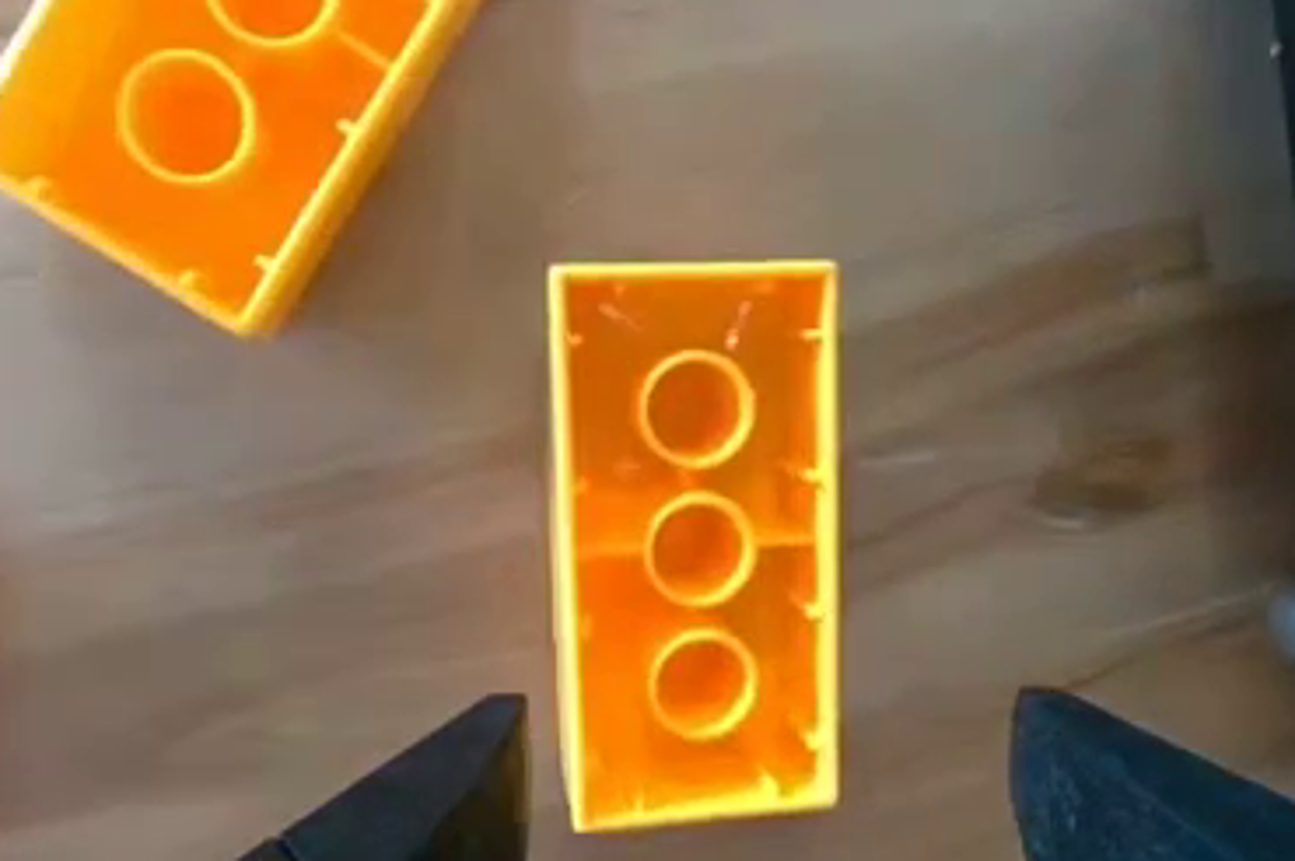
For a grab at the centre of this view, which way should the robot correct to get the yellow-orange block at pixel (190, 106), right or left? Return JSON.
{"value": "left"}
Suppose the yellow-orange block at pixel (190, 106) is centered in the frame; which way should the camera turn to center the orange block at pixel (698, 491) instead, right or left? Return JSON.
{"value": "right"}
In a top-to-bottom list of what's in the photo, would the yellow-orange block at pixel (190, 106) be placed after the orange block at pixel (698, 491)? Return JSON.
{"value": "no"}
